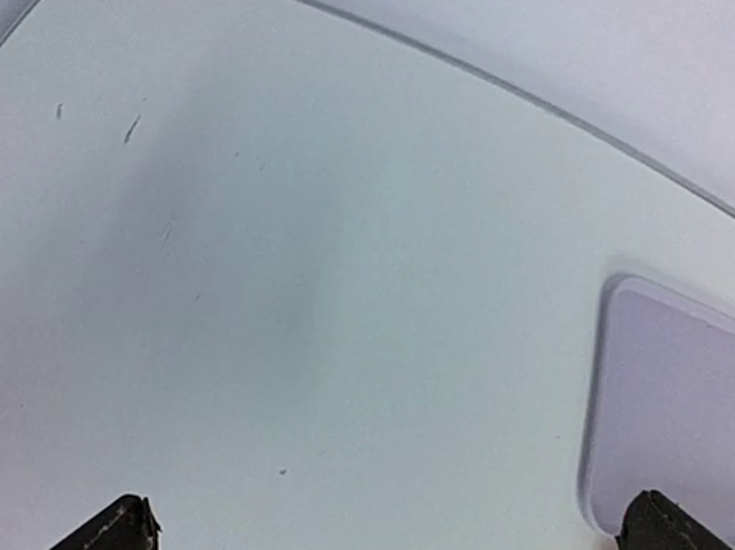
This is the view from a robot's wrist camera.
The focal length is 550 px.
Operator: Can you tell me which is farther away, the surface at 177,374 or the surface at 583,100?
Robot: the surface at 583,100
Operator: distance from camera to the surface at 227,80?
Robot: 40.7 cm
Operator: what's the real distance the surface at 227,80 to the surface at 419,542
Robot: 36.9 cm
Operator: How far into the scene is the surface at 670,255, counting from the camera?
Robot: 47.2 cm
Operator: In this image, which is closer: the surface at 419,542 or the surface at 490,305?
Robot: the surface at 419,542
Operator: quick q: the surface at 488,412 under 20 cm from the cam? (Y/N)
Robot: N
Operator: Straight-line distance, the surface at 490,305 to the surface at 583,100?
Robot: 24.4 cm
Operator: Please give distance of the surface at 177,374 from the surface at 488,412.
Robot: 21.3 cm
